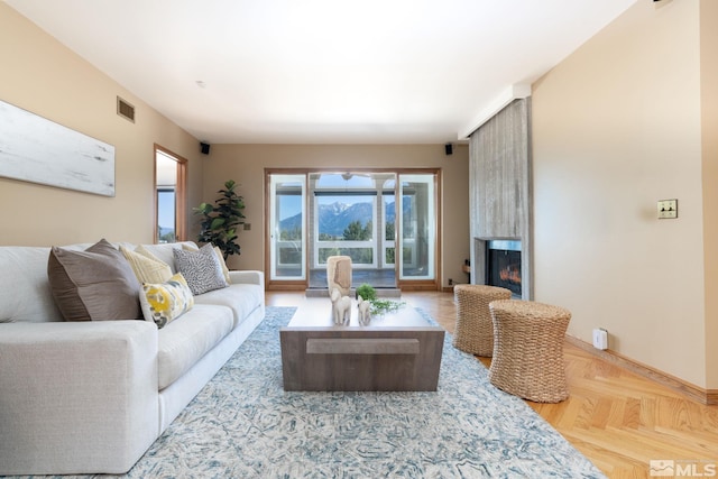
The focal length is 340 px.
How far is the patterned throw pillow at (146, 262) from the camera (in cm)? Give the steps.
Opposite edges: (119, 248), (172, 276)
Actual size ≈ 39.8 cm
Apparent size = √((172 - 119)² + (276 - 248)²) = 60 px
Distance from the camera = focal length · actual size / apparent size = 340 · 39.8 / 60 = 225.5 cm
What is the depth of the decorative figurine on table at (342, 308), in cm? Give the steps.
Opposite edges: (337, 287), (342, 325)
Actual size ≈ 24.1 cm
Apparent size = √((342 - 337)² + (325 - 287)²) = 38 px
Distance from the camera = focal length · actual size / apparent size = 340 · 24.1 / 38 = 215.6 cm
